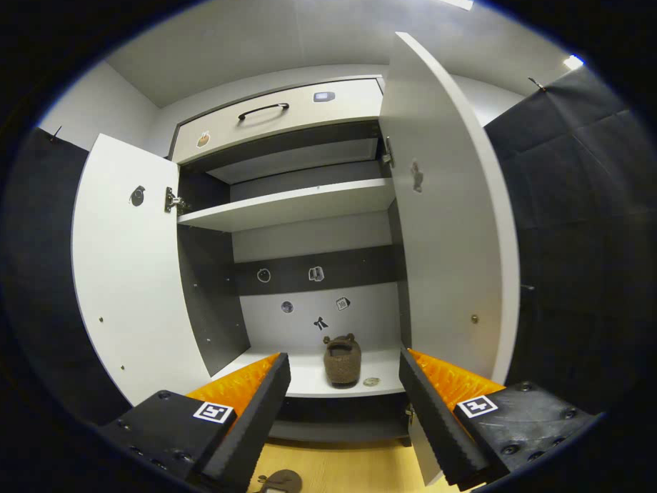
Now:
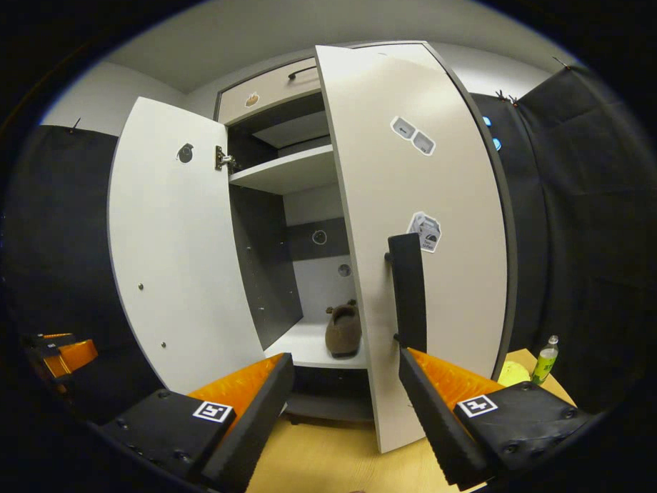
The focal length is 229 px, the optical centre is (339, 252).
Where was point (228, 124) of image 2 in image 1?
[180, 163]
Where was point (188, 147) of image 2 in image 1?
[140, 190]
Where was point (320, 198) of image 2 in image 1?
[266, 239]
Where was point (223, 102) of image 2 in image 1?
[178, 138]
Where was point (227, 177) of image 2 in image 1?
[176, 219]
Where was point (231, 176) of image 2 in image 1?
[179, 217]
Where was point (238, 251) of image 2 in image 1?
[184, 287]
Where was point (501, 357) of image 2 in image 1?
hidden
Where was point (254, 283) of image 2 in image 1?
[200, 317]
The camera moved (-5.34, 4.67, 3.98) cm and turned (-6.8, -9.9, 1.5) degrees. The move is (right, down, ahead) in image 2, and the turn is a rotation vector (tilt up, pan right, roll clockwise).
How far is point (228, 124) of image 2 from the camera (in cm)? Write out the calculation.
In image 1: (180, 163)
Lens distortion: too large to triangulate
Depth by eye ≈ 38.7 cm
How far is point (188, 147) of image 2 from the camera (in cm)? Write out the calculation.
In image 1: (140, 190)
Lens distortion: too large to triangulate
Depth by eye ≈ 29.7 cm
